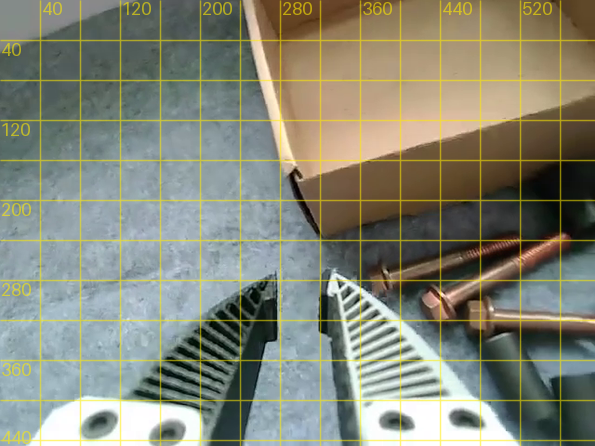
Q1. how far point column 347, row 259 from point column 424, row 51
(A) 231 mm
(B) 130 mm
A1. B

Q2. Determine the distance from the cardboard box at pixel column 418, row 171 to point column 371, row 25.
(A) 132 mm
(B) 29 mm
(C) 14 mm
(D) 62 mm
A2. A

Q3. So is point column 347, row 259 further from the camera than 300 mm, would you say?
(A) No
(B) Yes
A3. A

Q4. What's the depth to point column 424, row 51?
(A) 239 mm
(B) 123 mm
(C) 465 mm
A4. A

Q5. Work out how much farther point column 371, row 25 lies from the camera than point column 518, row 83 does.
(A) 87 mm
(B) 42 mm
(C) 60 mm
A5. B

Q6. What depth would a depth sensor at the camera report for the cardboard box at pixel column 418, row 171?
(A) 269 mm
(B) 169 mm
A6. B

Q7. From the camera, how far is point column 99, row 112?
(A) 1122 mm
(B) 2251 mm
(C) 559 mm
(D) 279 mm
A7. D

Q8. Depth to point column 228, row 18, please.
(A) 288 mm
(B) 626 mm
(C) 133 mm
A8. A

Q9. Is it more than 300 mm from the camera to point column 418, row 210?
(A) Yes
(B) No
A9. B

